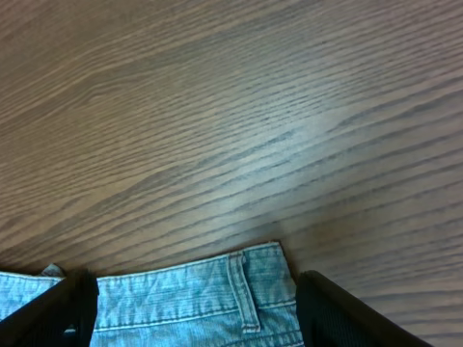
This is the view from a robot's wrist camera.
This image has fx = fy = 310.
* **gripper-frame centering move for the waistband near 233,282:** 2.7 cm to the right and 9.6 cm down
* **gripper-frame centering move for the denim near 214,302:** 1.3 cm to the right and 11.0 cm down
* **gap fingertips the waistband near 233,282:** 14.3 cm
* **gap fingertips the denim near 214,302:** 14.7 cm
